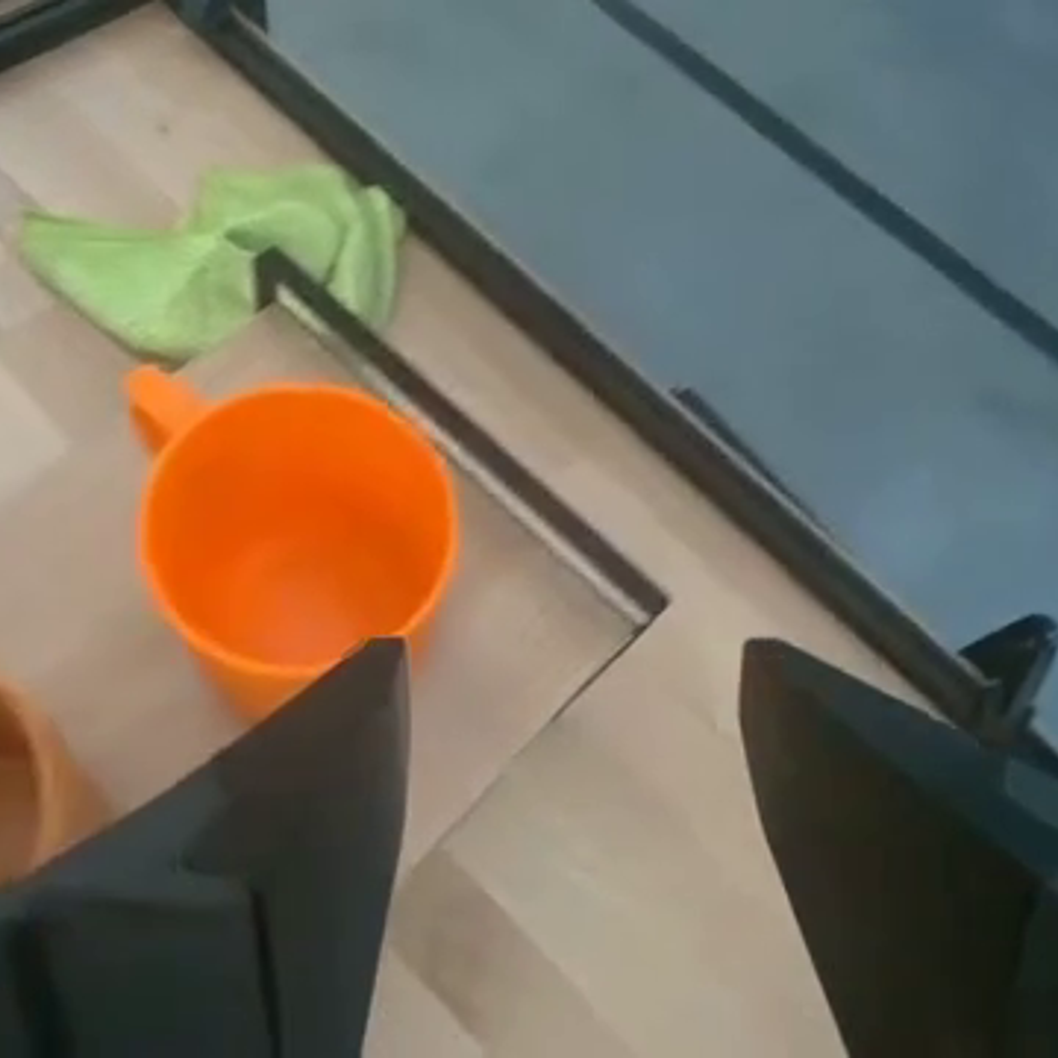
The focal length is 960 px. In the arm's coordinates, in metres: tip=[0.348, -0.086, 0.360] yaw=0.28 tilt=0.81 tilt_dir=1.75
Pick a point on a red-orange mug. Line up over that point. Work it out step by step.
Red-orange mug: pixel (295, 545)
Spot straight below the gripper: (442, 913)
Offset right in the picture: about -0.061 m
Offset up in the picture: about 0.106 m
Picture right, in the arm's axes = (cos(yaw), sin(yaw)) = (cos(0.28), sin(0.28)) = (0.961, 0.276)
Picture up, in the arm's axes = (-sin(yaw), cos(yaw)) = (-0.276, 0.961)
Move = offset right * picture right + offset up * picture up = -0.061 * (0.961, 0.276) + 0.106 * (-0.276, 0.961) = (-0.088, 0.085) m
New position = tip + move = (0.348, -0.086) + (-0.088, 0.085) = (0.260, -0.001) m
Length of the move = sqrt((-0.088)^2 + 0.085^2) = 0.122 m
Lined up before the move (within 0.02 m)? 0.122 >= 0.02, so no
